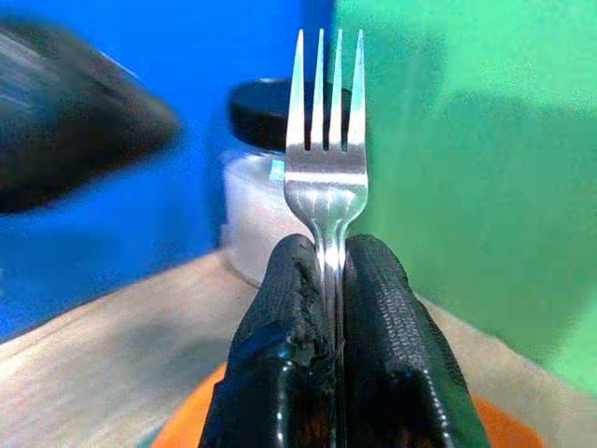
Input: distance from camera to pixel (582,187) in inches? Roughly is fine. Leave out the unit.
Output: 8
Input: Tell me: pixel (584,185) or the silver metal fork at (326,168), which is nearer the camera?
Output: silver metal fork at (326,168)
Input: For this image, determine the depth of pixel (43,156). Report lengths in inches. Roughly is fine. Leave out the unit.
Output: 3
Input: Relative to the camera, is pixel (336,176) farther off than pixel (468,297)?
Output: no
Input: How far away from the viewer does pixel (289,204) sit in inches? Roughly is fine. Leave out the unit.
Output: 4
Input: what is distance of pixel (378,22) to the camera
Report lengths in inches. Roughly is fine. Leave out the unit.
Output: 10
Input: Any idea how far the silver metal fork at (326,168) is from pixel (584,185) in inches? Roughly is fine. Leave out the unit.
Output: 7
